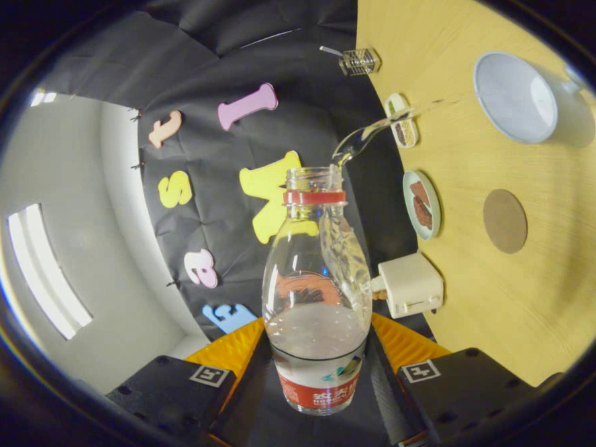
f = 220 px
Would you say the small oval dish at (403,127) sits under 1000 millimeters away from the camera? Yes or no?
Yes

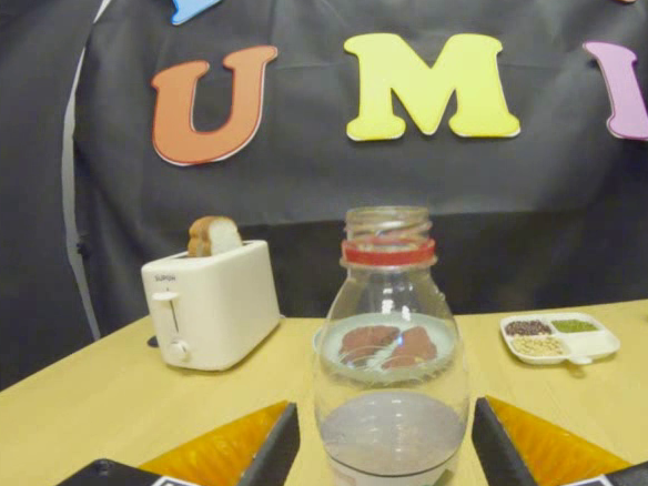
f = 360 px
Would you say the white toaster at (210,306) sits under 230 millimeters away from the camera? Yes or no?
No

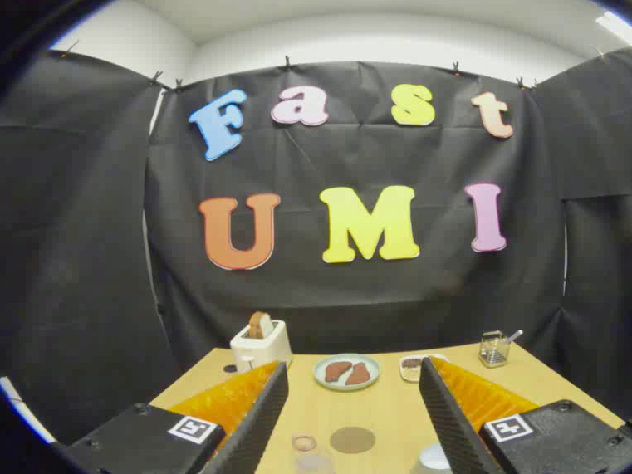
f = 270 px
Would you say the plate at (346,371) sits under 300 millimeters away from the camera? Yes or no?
No

